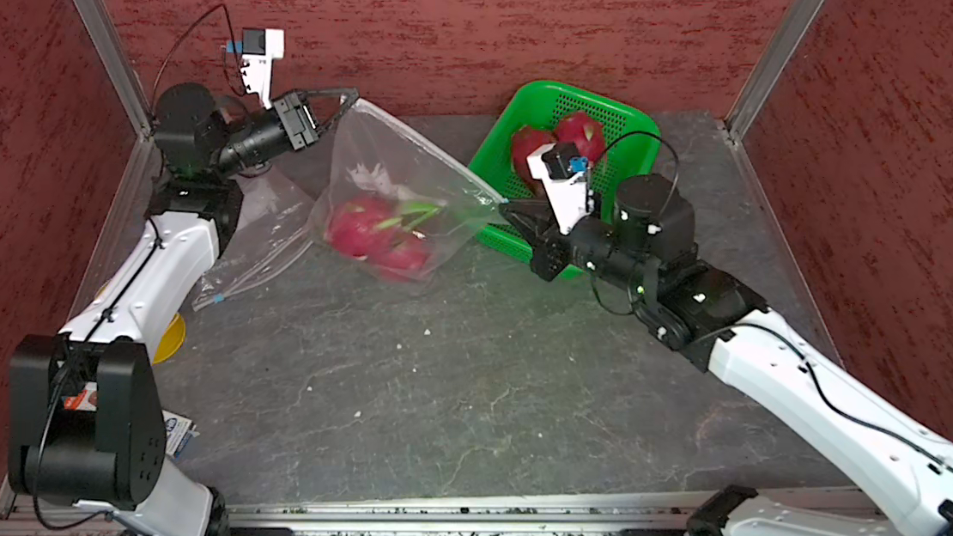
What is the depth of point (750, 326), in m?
0.53
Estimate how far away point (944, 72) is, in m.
0.79
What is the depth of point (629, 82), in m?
1.19
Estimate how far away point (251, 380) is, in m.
0.90
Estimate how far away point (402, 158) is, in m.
0.76
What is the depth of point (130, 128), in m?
1.25
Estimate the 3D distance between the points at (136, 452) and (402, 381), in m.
0.49
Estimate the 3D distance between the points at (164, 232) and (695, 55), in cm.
98.0
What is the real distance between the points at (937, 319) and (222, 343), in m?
0.98
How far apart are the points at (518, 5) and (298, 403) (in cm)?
72.3
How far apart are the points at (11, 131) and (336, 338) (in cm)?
54.4
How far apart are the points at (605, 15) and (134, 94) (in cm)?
88.6
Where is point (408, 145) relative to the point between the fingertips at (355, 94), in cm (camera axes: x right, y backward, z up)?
6.3, -1.2, -6.0
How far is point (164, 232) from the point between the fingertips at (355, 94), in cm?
27.1
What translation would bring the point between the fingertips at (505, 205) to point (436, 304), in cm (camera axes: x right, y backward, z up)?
-7.5, -22.6, -16.5
